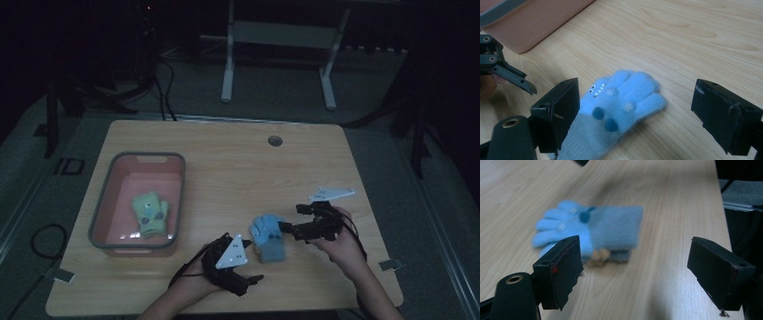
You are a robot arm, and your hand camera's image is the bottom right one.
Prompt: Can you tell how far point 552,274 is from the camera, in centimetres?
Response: 6.6 cm.

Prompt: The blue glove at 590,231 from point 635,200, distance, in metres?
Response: 0.102 m.

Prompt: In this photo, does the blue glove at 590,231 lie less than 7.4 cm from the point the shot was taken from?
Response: Nope.

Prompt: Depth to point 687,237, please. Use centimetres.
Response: 17.4 cm.

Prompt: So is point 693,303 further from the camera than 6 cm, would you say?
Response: Yep.

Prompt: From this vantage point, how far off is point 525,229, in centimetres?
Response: 20.3 cm.

